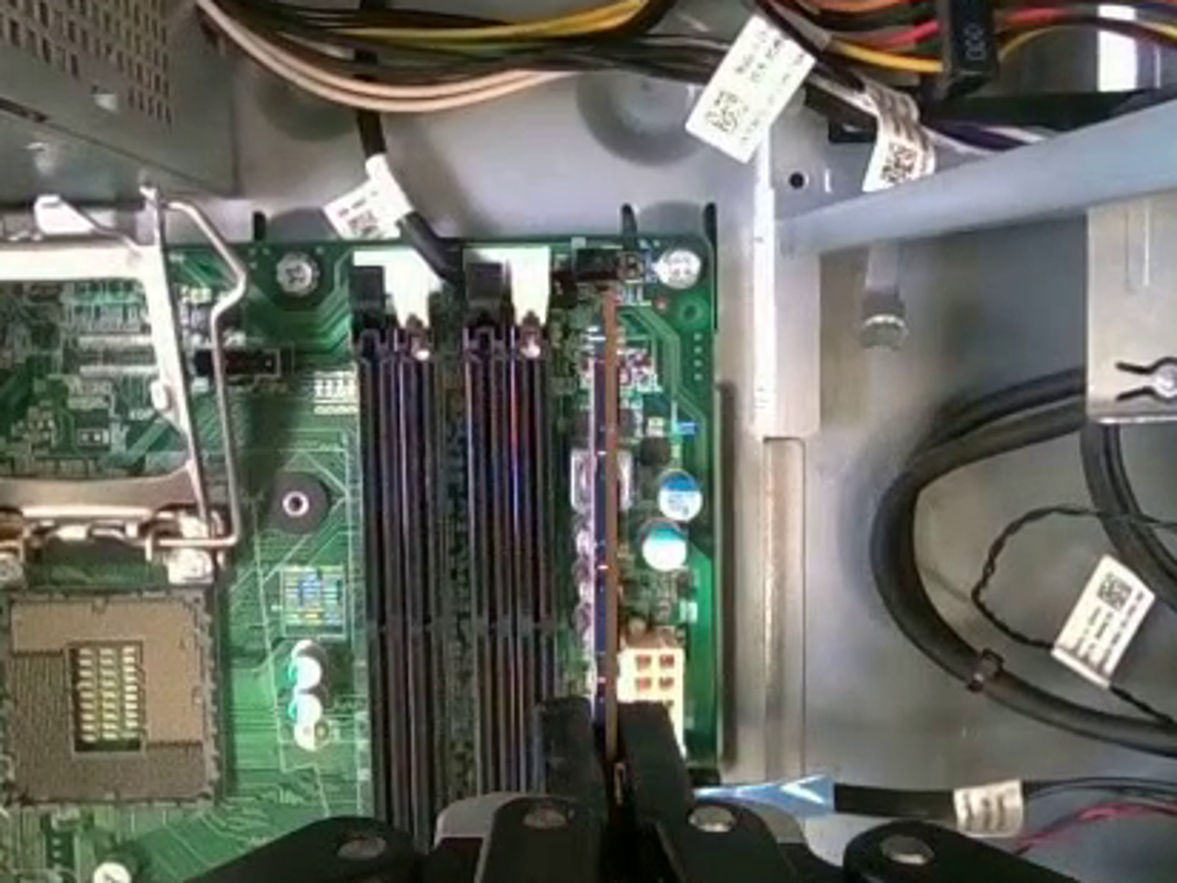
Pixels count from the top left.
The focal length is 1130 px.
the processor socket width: 4.0cm
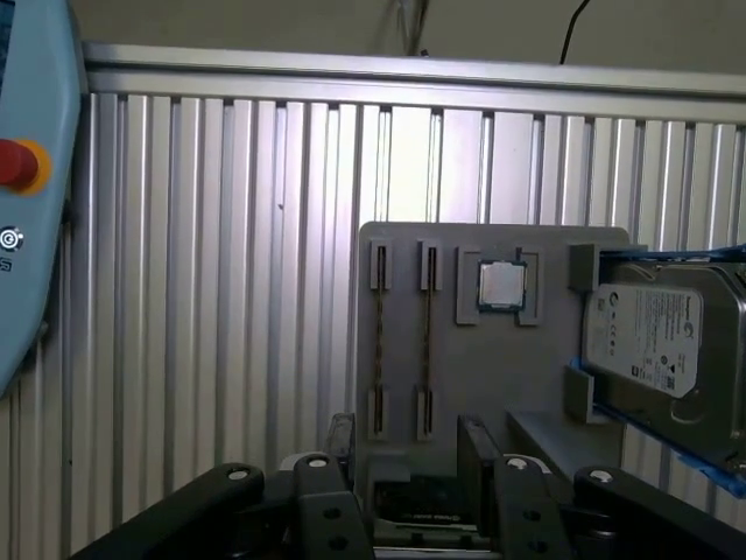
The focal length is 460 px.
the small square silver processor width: 3.3cm
